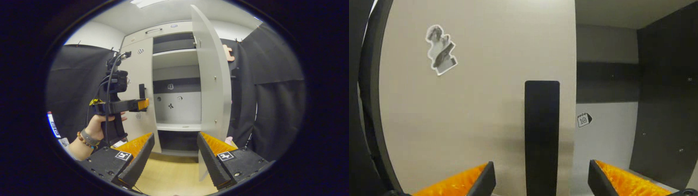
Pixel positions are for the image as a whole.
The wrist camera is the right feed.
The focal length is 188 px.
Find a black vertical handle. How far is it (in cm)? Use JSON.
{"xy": [541, 142], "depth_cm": 15.5}
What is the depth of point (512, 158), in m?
0.184
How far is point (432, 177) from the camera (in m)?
0.176
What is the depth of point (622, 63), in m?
0.481
